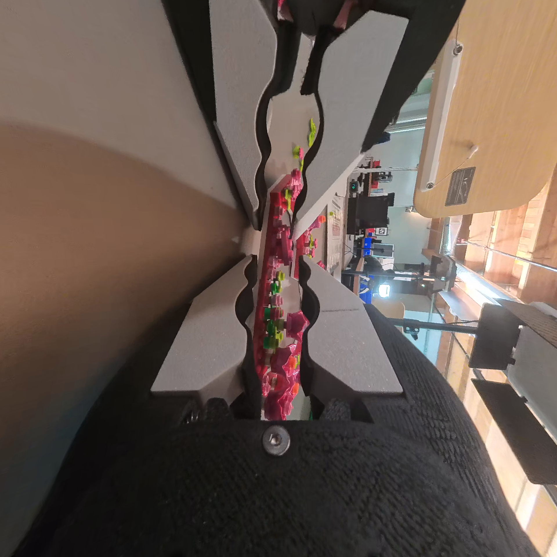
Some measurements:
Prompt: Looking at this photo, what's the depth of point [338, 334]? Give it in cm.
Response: 8.1cm.

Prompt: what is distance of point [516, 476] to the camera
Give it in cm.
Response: 385.0cm, roughly.

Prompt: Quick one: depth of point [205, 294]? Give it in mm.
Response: That's 101mm.

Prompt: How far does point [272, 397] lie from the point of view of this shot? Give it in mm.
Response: About 129mm from the camera.

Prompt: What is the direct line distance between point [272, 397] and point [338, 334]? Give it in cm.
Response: Looks like 7.1cm.

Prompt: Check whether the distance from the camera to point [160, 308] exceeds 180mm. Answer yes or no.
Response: No

